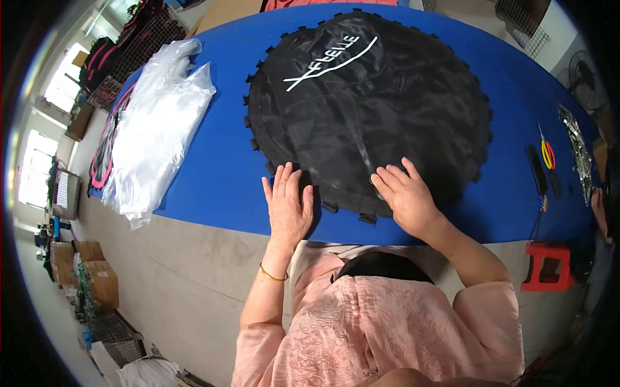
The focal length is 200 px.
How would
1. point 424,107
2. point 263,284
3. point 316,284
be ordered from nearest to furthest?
point 263,284
point 424,107
point 316,284

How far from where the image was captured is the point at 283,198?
380mm

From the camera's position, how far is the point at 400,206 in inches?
13.14

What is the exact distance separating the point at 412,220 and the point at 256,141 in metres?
0.40

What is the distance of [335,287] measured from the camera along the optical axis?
1.085 feet

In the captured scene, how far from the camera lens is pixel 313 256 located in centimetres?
54.8

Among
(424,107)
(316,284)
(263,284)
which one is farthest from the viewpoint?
(316,284)

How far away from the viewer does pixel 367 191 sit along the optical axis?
0.42m

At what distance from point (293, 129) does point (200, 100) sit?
13.77 inches

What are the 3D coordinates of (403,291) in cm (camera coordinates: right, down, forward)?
(13.6, 15.8, 26.6)

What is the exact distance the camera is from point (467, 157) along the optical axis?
380mm

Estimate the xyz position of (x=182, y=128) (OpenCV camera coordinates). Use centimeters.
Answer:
(-43.0, -20.1, 50.3)

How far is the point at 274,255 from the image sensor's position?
0.38m

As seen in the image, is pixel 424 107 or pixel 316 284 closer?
pixel 424 107

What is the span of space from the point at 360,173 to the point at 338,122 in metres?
0.14

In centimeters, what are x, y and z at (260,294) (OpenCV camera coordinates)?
(-11.4, 20.6, 35.3)

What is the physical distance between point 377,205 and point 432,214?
0.13 meters

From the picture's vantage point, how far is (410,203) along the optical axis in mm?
322

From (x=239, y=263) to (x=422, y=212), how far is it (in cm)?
125.3

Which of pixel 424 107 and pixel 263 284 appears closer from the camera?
pixel 263 284

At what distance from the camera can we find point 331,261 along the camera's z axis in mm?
532

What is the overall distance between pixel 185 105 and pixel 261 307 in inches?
25.01

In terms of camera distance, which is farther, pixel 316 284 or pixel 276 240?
pixel 316 284
